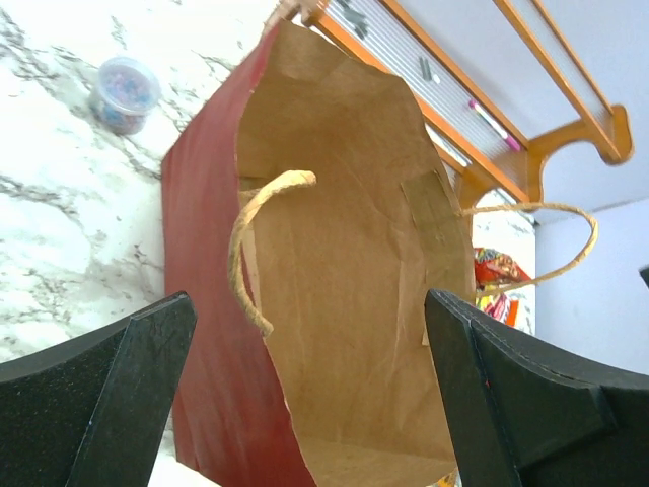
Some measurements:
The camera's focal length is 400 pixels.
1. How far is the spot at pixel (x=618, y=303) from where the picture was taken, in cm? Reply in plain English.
The range from the camera to the spot at pixel (x=618, y=303) is 86 cm.
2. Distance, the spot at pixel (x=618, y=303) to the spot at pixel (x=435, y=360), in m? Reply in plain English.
Taking depth into account, the spot at pixel (x=618, y=303) and the spot at pixel (x=435, y=360) are 0.93 m apart.
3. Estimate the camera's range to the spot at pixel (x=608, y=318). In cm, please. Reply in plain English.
The depth of the spot at pixel (x=608, y=318) is 86 cm.
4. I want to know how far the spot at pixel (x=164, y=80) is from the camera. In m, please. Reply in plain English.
From the lens, the spot at pixel (x=164, y=80) is about 0.47 m away.
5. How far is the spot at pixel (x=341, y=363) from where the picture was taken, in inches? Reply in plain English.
The z-distance from the camera to the spot at pixel (x=341, y=363) is 15 in.
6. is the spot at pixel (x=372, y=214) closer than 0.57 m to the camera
yes
